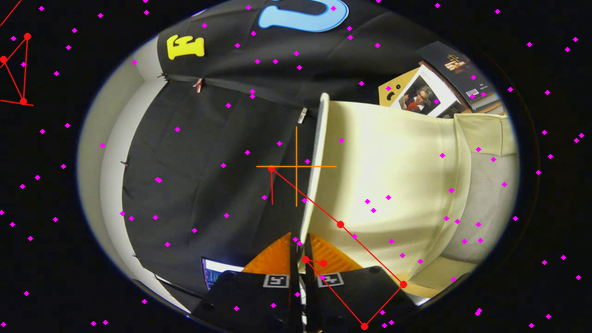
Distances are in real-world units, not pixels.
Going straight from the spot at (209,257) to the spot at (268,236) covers 43.9 centimeters.
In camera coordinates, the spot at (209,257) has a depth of 66.0 centimeters.
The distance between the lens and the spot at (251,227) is 75.1 centimeters.
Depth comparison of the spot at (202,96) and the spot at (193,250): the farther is the spot at (202,96).
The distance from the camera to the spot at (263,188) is 79.3 centimeters.
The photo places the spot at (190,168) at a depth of 71.3 centimeters.
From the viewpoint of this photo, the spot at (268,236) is 76.5 centimeters away.
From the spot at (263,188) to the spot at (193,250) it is 67.1 centimeters.
